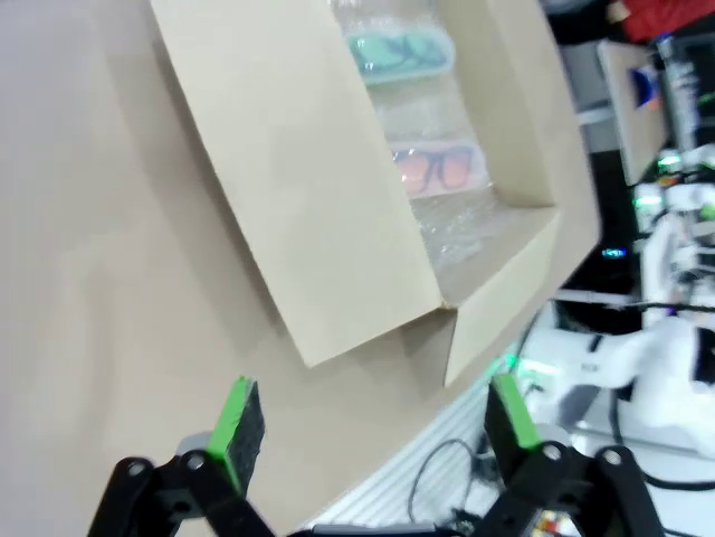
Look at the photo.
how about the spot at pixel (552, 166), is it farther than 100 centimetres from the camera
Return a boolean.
False
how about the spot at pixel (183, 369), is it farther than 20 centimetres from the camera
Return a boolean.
True
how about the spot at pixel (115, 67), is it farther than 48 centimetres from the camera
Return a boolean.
False
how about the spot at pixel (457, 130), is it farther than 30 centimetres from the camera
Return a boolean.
True
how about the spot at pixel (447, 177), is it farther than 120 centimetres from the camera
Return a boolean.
False
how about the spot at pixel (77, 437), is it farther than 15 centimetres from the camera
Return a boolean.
True
